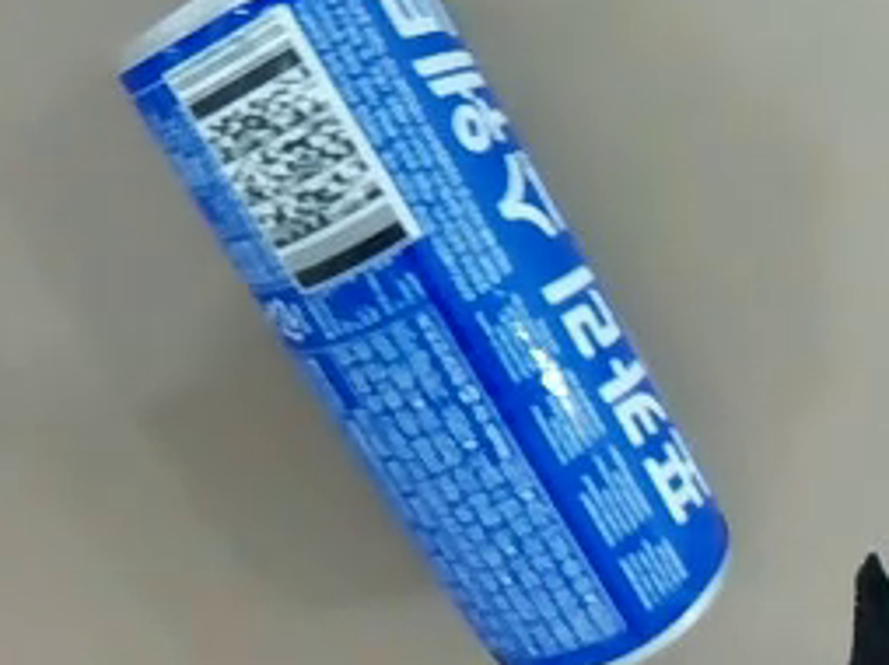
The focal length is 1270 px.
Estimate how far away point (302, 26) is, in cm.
18.8
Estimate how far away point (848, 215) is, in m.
0.276
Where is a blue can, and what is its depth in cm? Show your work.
Pixel: (435, 358)
Edge pixels: (316, 386), (571, 233)
Size in the image = sqrt((571 - 316)^2 + (386 - 233)^2) = 297 px
Real size: about 4.9 cm
Depth = focal length * real size / size in the image = 1270 * 4.9 / 297 = 21.0 cm
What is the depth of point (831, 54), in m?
0.267
